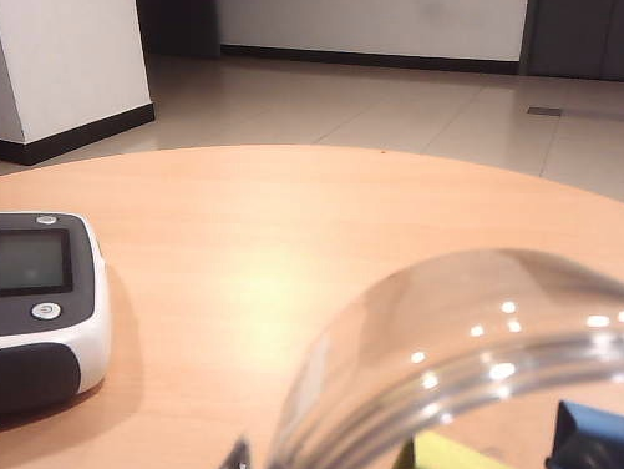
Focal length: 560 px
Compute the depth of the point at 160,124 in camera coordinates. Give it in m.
roughly 3.67 m
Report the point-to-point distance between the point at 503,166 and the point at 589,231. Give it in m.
roughly 2.51 m
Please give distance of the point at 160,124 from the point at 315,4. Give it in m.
roughly 2.17 m
